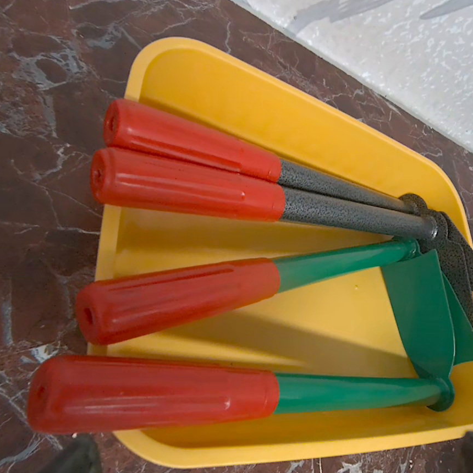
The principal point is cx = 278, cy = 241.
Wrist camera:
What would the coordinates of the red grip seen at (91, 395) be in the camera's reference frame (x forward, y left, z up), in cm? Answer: (13.5, 6.8, -5.2)
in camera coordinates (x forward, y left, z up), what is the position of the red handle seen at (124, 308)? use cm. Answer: (15.4, 6.4, -2.5)
